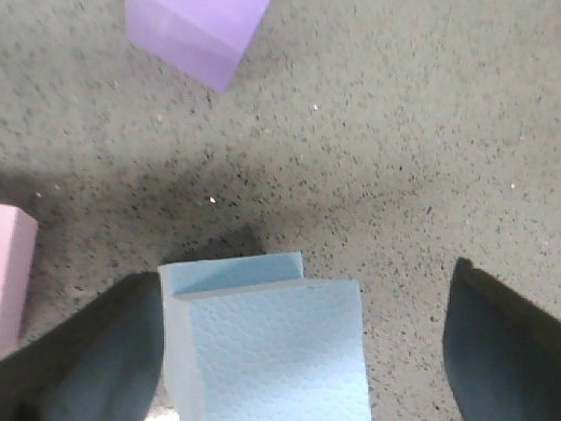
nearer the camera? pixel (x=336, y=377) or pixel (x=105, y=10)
Going with pixel (x=336, y=377).
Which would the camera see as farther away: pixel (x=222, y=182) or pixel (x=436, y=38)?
The more distant is pixel (x=436, y=38).
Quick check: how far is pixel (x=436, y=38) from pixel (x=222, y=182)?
I'd say 18.1 centimetres.
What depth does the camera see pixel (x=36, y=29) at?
About 28.2 centimetres from the camera.
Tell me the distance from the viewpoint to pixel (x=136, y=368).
Somewhere near 9.9 centimetres.
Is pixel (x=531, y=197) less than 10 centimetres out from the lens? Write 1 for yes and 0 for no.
0
